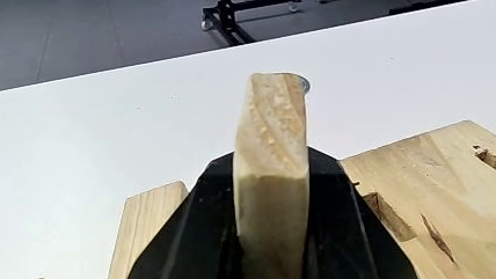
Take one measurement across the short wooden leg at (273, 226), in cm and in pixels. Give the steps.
Real size ≈ 1.3 cm
Opposite edges: (235, 226), (306, 226)
Apparent size = 306 - 235 = 71 px
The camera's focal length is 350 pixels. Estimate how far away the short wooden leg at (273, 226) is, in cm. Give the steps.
Depth = focal length · real size / apparent size = 350 · 1.3 / 71 = 6.4 cm
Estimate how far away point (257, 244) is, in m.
0.07
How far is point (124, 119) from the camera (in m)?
0.33
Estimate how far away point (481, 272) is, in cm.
16.1
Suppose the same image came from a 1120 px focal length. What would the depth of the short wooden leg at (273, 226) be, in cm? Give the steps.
Depth = focal length · real size / apparent size = 1120 · 1.3 / 71 = 20.5 cm
